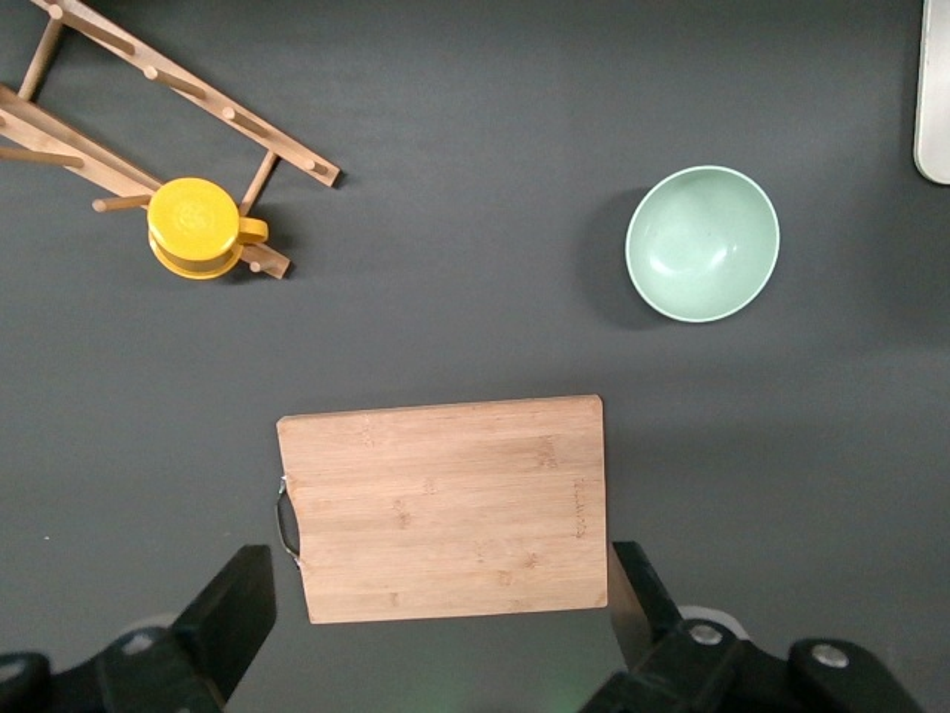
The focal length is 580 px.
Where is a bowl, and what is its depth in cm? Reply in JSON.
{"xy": [702, 241], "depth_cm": 54.3}
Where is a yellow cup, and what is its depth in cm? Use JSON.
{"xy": [202, 228], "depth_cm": 45.4}
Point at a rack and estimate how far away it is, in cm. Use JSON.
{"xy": [165, 119], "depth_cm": 53.3}
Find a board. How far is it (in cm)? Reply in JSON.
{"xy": [446, 504], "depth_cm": 60.1}
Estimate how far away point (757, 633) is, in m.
0.647
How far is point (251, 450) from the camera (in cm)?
60.5
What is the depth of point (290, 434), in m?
0.587
